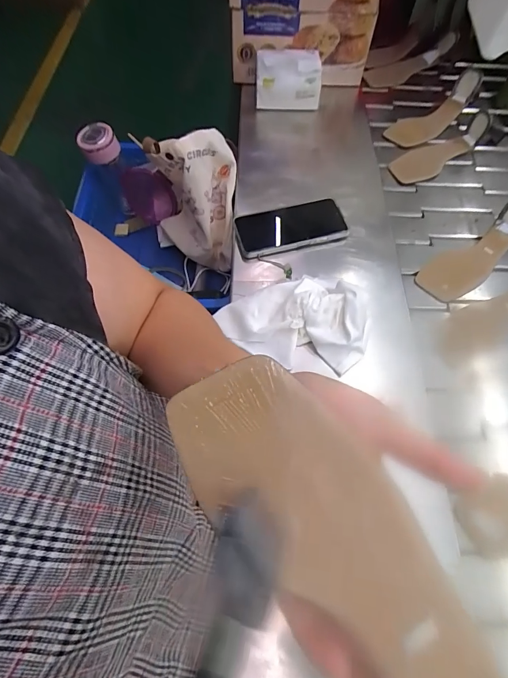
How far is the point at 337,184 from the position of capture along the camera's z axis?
0.626 meters

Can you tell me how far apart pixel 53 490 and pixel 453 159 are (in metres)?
0.865

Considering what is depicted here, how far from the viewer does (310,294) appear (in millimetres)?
459

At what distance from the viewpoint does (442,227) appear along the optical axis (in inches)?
25.50

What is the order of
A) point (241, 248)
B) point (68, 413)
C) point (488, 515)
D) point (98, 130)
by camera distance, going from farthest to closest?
1. point (98, 130)
2. point (241, 248)
3. point (488, 515)
4. point (68, 413)

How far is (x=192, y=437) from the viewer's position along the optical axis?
17.8 centimetres

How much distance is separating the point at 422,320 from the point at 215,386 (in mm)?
456

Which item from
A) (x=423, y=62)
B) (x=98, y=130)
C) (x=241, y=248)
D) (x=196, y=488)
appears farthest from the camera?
(x=423, y=62)

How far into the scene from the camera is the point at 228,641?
116mm

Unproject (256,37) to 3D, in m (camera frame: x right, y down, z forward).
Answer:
(0.004, -0.564, 0.686)

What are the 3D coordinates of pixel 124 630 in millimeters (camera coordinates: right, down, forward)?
(-75, 169, 212)

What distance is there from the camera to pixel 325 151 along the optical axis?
0.675m

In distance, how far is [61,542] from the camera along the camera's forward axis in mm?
173

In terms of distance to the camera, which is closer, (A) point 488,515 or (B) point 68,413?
(B) point 68,413

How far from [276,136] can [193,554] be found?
69.1 cm

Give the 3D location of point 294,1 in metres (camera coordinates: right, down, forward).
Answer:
(0.072, -0.607, 0.659)

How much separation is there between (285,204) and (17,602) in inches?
22.52

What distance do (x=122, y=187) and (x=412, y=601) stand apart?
2.763 feet

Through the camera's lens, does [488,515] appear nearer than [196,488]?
No

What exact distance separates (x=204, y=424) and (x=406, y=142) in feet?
2.585

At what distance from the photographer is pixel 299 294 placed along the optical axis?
0.455m

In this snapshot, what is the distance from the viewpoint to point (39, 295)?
199 millimetres
